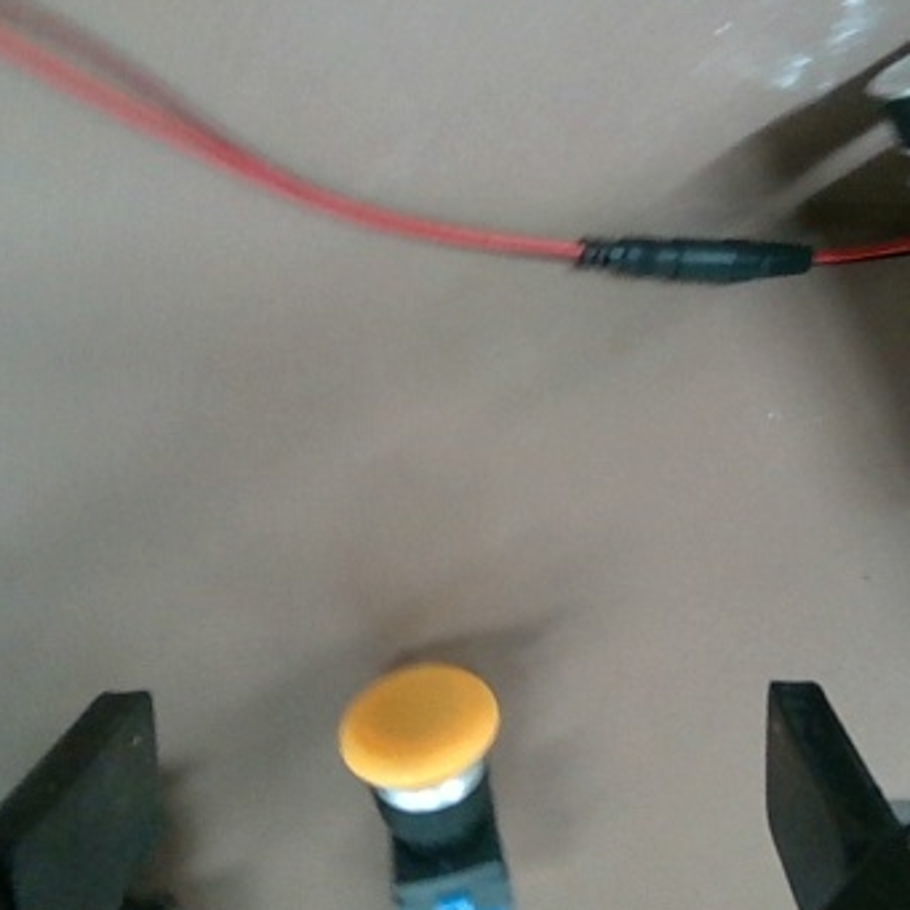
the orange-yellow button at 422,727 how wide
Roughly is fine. 38 mm
